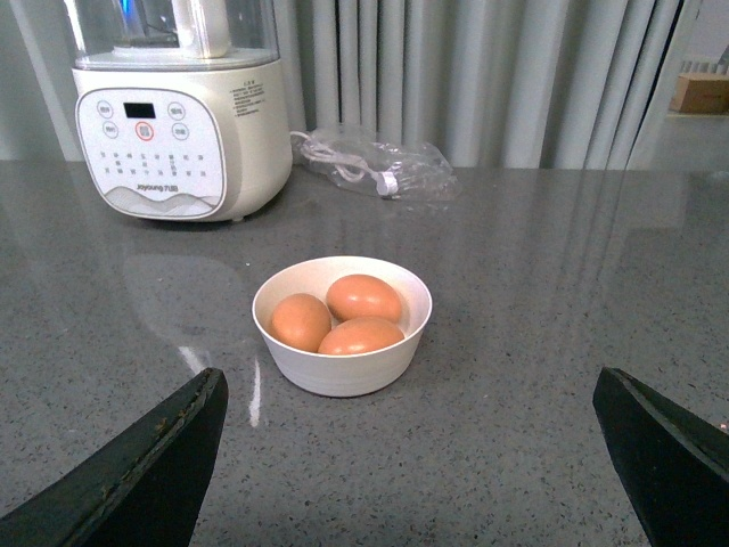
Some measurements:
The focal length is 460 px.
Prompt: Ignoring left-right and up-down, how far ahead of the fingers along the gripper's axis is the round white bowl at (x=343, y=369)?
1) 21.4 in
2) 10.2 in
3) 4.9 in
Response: 3) 4.9 in

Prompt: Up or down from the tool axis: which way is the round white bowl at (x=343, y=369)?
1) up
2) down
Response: 2) down

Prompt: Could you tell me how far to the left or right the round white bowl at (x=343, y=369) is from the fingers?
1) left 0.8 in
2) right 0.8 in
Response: 1) left 0.8 in

